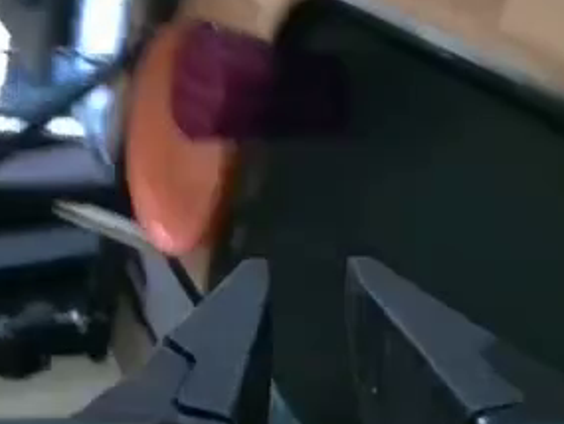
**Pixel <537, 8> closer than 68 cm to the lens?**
yes

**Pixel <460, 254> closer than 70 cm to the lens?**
yes

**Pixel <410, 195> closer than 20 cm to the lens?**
no

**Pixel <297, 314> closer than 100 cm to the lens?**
yes

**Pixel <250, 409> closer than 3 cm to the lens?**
no

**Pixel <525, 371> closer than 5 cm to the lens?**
no

